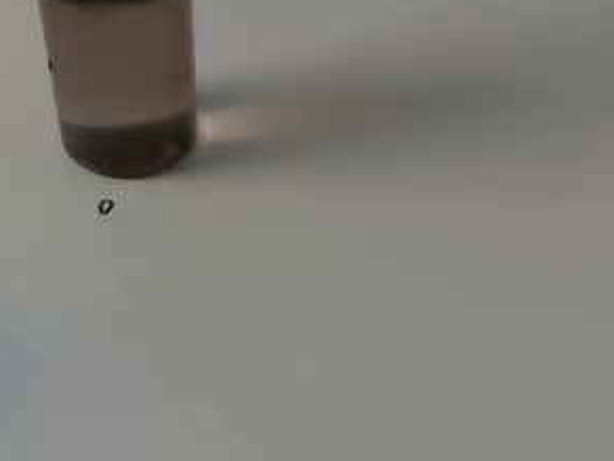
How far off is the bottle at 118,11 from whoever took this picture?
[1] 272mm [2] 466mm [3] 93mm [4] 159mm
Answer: [2] 466mm
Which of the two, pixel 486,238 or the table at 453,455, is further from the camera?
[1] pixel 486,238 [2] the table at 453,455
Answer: [1] pixel 486,238
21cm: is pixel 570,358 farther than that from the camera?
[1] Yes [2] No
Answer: [1] Yes
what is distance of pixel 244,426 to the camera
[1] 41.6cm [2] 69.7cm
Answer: [1] 41.6cm
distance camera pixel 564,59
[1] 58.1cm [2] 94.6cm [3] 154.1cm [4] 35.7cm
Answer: [1] 58.1cm
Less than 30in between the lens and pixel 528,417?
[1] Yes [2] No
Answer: [1] Yes
